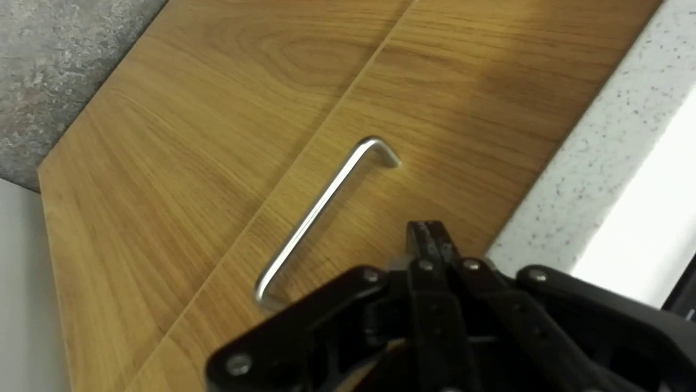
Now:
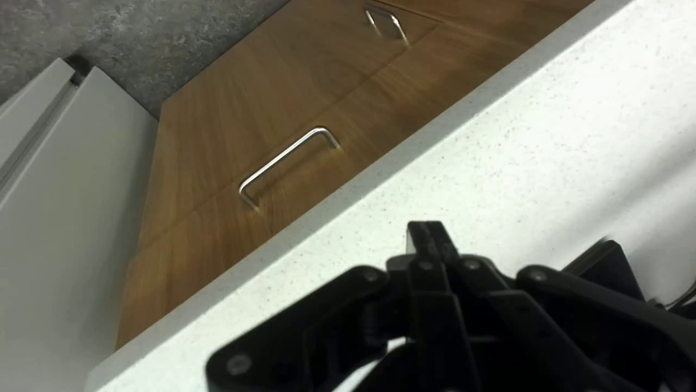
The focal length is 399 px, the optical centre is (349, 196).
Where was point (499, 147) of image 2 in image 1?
out of view
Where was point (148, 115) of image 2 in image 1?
[21, 190]
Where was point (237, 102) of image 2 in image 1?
[157, 139]
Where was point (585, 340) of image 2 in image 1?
on the gripper
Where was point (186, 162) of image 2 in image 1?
[111, 248]
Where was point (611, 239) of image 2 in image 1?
out of view
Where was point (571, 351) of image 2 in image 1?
on the gripper
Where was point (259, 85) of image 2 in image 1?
[183, 107]
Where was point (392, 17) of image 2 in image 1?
out of view
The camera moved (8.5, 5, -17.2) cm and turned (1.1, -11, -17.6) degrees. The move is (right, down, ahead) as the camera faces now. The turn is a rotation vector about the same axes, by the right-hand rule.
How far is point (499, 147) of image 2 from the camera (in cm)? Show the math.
Match in image 1: out of view, so can't triangulate
Depth ≈ 31.0 cm
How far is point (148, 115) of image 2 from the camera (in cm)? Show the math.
Match in image 1: (21, 190)
Lens distortion: small
With the camera's turn undone = (21, 190) rotated by (-1.1, 11, 17.6) degrees = (146, 122)
Parallax in y = 122 - 115 = 7 px, too small to triangulate
Depth ≈ 104.2 cm
